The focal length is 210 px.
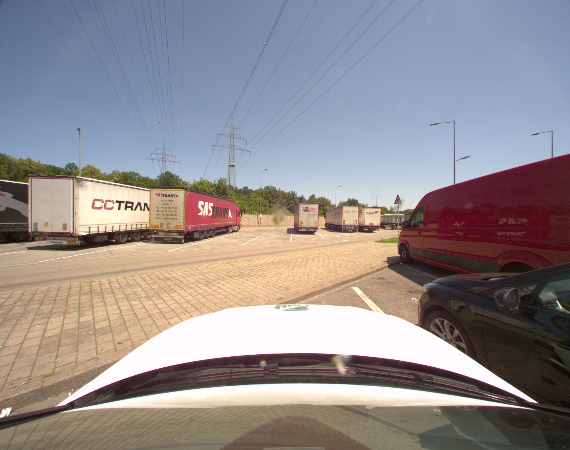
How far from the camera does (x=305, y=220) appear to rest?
2699 centimetres

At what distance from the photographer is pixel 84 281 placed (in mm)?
5016

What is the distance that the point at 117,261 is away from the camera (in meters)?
8.76

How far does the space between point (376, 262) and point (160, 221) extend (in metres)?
14.4

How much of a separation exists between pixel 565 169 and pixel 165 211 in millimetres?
17483

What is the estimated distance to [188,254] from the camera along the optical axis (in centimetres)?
1065

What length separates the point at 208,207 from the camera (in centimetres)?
1934

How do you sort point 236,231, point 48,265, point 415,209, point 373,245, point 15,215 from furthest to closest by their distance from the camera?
point 236,231 > point 15,215 > point 373,245 > point 48,265 > point 415,209

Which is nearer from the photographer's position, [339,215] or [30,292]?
[30,292]

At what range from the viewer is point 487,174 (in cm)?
454

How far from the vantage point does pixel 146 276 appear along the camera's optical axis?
5.62m

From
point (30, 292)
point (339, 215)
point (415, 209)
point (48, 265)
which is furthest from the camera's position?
point (339, 215)

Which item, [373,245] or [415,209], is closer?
[415,209]

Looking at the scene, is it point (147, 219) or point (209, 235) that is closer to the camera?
point (147, 219)

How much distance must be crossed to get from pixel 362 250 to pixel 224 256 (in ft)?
22.3

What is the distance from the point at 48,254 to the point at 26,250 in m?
2.34

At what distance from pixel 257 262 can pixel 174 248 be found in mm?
8020

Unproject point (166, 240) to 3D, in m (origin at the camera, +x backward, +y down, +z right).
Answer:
(-15.29, 1.17, -8.81)

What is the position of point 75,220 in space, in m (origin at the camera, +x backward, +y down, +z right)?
(-11.47, -0.19, -11.49)

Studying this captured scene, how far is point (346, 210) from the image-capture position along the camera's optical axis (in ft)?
105

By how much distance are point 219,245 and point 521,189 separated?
14.6m

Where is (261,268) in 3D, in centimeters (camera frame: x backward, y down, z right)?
(-652, 136, -85)

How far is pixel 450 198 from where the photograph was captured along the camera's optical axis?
18.3 feet
